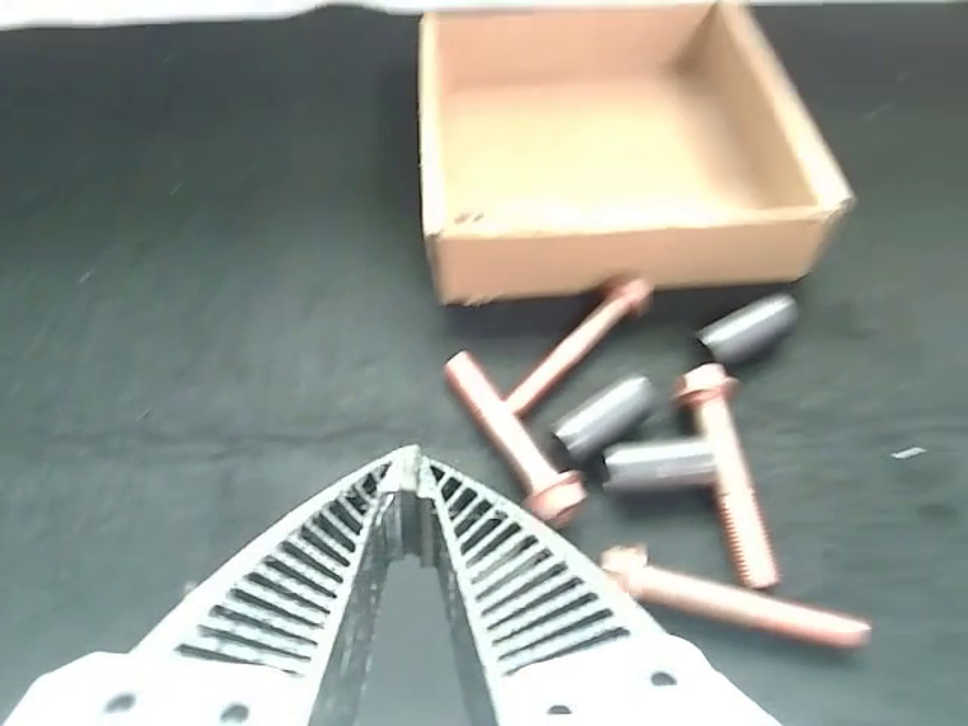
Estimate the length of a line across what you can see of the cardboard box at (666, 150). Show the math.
Actual size ≈ 15.7 cm
Edge pixels: (422, 160), (825, 144)
Size in the image = sqrt((825 - 422)^2 + (160 - 144)^2) = 403 px
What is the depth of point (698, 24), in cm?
33.8
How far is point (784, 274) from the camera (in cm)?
27.1
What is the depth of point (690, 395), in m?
0.233
